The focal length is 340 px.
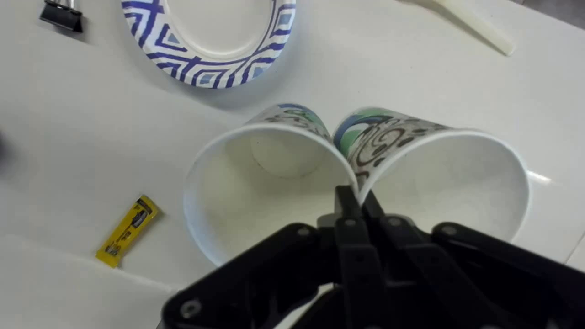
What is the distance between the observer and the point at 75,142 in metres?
0.371

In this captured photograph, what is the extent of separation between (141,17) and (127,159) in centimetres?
15.5

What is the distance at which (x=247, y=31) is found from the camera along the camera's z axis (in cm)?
32.0

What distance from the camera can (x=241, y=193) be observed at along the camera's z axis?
0.234 metres

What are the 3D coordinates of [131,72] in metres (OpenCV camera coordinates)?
(-0.166, -0.096, 0.343)

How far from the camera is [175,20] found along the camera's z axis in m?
0.322

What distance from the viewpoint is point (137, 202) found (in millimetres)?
385

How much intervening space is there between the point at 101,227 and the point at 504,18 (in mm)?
482

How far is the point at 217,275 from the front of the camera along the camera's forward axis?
0.321ft

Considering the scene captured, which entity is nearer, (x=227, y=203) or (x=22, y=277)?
(x=227, y=203)

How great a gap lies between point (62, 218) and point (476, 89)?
0.483 metres

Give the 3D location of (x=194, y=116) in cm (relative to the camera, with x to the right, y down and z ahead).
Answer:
(-10.5, -5.2, 35.3)

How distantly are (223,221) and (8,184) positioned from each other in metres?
0.349

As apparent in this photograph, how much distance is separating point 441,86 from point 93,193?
39.8cm

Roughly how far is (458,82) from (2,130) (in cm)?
48.7

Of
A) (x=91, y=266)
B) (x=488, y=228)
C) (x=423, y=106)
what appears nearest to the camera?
(x=488, y=228)

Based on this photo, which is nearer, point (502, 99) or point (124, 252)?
point (502, 99)

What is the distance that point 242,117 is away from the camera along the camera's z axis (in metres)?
0.350

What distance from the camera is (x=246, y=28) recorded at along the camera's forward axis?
319mm

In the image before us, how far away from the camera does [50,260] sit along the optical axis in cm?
42.5

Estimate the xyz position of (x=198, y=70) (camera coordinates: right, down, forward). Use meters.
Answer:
(-0.089, -0.089, 0.311)

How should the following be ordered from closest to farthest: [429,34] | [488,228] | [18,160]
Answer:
[488,228] → [429,34] → [18,160]

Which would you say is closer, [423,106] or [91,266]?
[423,106]
